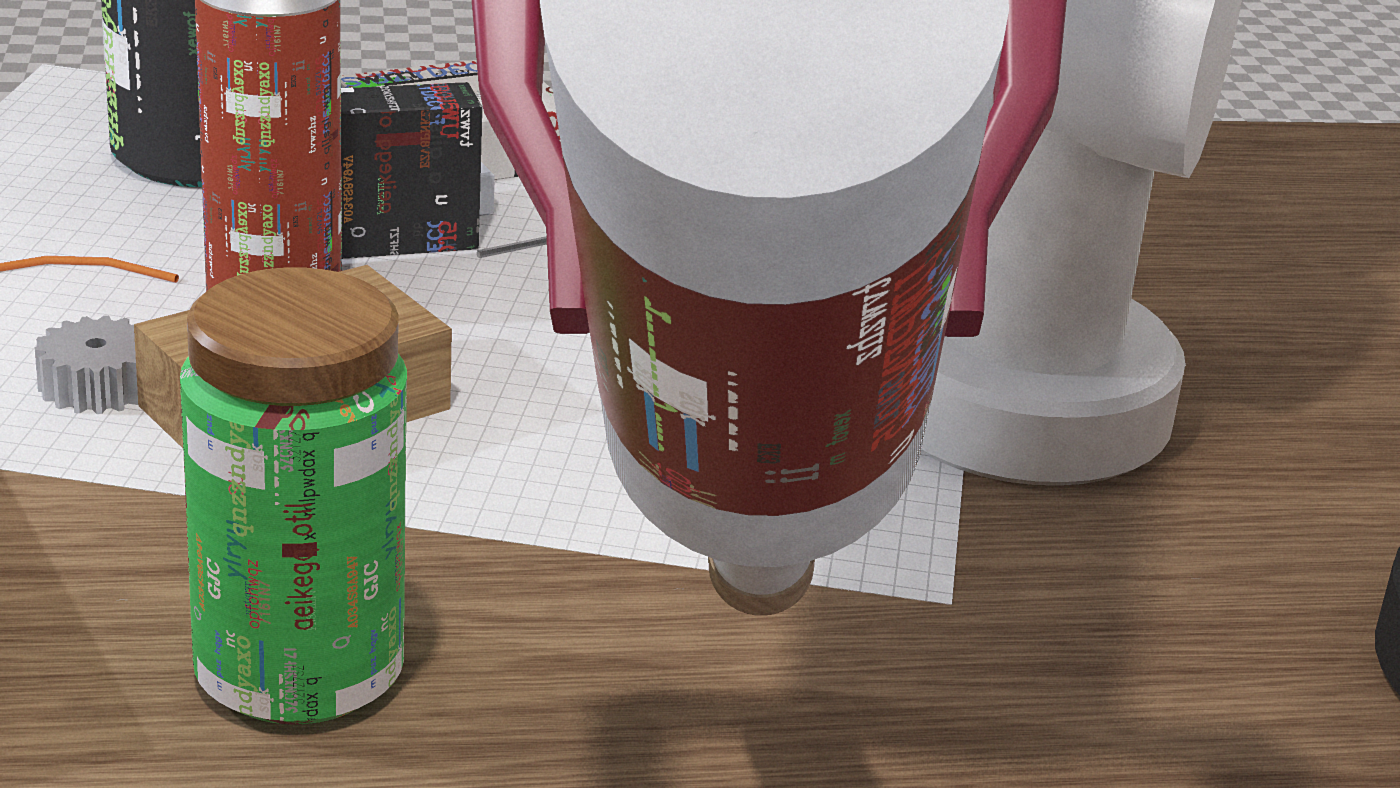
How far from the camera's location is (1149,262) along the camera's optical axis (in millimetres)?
1004

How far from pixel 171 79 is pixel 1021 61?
0.535 meters

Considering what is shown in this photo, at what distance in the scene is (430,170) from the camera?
941mm

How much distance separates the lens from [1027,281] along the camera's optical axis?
0.816m

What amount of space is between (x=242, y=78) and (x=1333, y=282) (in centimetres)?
47.7

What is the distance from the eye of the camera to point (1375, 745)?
71.1 cm

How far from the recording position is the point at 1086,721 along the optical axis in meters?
0.711

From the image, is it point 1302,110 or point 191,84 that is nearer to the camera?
point 191,84

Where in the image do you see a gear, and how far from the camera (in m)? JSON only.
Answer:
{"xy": [88, 365], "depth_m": 0.822}

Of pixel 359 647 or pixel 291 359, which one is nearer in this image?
pixel 291 359

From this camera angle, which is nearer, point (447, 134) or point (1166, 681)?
point (1166, 681)

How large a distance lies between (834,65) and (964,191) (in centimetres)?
4.4

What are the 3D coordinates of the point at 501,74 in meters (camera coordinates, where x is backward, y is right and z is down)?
(-0.529, -0.046, -0.074)

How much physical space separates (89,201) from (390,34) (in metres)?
1.935

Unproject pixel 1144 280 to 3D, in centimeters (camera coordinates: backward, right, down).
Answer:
(-98.8, 19.2, -4.9)

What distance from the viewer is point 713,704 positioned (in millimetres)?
705

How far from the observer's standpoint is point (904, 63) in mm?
365

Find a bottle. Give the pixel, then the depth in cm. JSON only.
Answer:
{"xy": [769, 255], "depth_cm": 37.6}

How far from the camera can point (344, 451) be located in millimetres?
634
